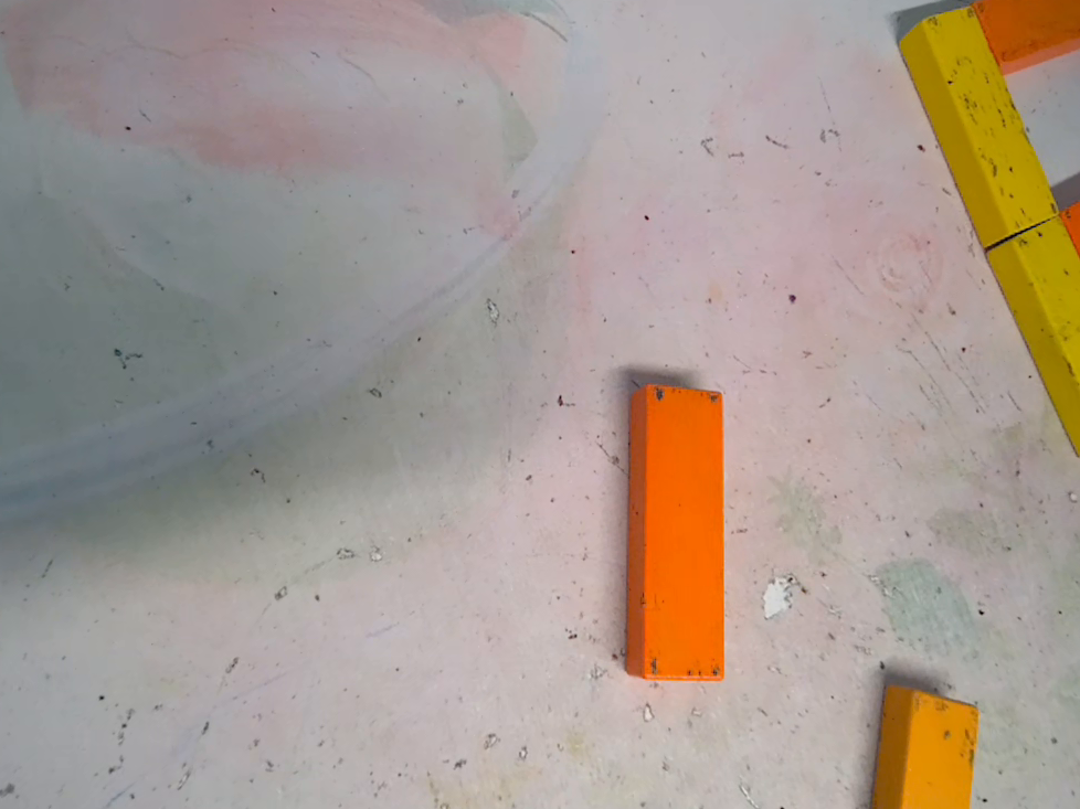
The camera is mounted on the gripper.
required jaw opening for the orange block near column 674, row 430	3.1 cm
